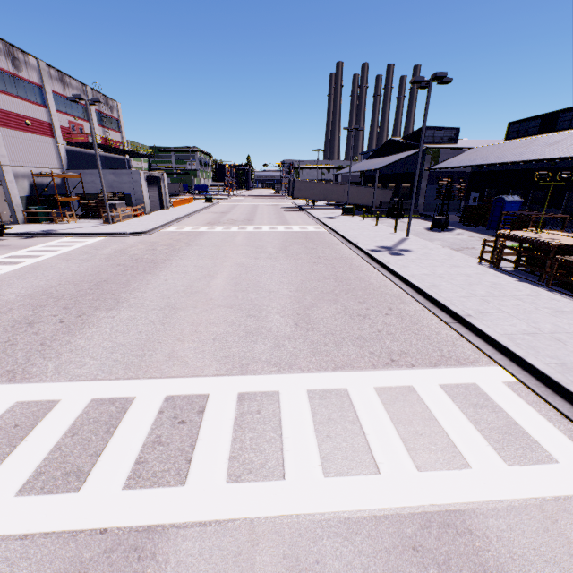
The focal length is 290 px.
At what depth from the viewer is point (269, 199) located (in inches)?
2881

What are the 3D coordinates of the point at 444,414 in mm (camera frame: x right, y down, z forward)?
(2902, 2360, 5262)

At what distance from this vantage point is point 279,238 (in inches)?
856

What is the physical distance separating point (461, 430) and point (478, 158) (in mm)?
32729

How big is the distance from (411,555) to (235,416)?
10.2 feet

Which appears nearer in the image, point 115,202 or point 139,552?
point 139,552

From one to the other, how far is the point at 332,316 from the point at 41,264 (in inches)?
589

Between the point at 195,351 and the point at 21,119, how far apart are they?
33.6 m

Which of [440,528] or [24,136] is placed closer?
[440,528]

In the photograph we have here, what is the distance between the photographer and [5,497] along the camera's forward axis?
3.83 meters

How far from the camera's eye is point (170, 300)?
10234 millimetres

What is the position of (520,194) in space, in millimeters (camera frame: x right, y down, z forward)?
(23762, -9314, 29078)

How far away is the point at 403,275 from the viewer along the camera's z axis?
12312 mm

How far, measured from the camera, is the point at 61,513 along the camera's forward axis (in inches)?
144

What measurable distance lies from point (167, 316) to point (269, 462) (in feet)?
19.9

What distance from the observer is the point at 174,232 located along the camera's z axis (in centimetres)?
2402

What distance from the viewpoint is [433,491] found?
13.0 ft

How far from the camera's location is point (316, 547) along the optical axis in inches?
131

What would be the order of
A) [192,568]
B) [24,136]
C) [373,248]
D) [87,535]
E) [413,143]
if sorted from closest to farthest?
[192,568] < [87,535] < [373,248] < [24,136] < [413,143]

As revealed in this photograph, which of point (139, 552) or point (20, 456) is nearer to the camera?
point (139, 552)

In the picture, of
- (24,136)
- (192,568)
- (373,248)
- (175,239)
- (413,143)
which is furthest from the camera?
(413,143)

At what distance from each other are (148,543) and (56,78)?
43930 mm

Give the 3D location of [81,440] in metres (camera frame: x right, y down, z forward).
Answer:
(-3.36, 2.51, 4.69)
